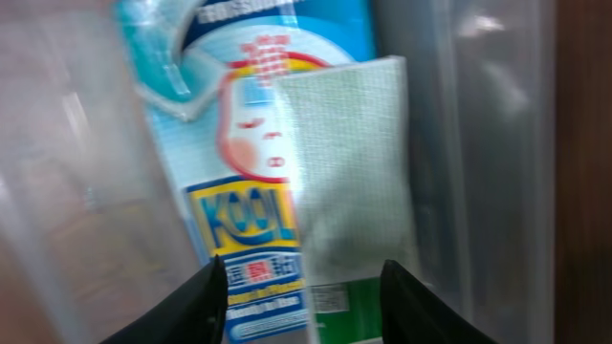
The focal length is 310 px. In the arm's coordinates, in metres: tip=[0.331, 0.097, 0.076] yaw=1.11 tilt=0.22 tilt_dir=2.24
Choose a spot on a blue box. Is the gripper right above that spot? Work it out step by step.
Blue box: pixel (244, 225)
Where the gripper would land: (295, 237)
Offset right in the picture ≈ -0.024 m
Offset up in the picture ≈ -0.004 m
Picture right, in the arm's axes = (cos(yaw), sin(yaw)) = (cos(1.11), sin(1.11)) = (0.445, 0.896)
Picture up, in the arm's axes = (-sin(yaw), cos(yaw)) = (-0.896, 0.445)
Move = offset right × picture right + offset up × picture up = -0.024 × (0.445, 0.896) + (-0.004) × (-0.896, 0.445) = (-0.007, -0.023) m
New position = tip + move = (0.331, 0.097) + (-0.007, -0.023) = (0.324, 0.074) m
Length of the move = √((-0.007)² + (-0.023)²) = 0.024 m
Lined up (within 0.02 m)? 0.024 ≥ 0.02, so no
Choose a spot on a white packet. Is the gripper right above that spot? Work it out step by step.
White packet: pixel (349, 162)
Where the gripper would land: (295, 237)
Offset right in the picture ≈ 0.020 m
Offset up in the picture ≈ 0.032 m
Picture right, in the arm's axes = (cos(yaw), sin(yaw)) = (cos(1.11), sin(1.11)) = (0.445, 0.896)
Picture up, in the arm's axes = (-sin(yaw), cos(yaw)) = (-0.896, 0.445)
Move = offset right × picture right + offset up × picture up = 0.020 × (0.445, 0.896) + 0.032 × (-0.896, 0.445) = (-0.020, 0.032) m
New position = tip + move = (0.331, 0.097) + (-0.020, 0.032) = (0.311, 0.129) m
Length of the move = √((-0.020)² + 0.032²) = 0.038 m
Lined up (within 0.02 m)? 0.038 ≥ 0.02, so no
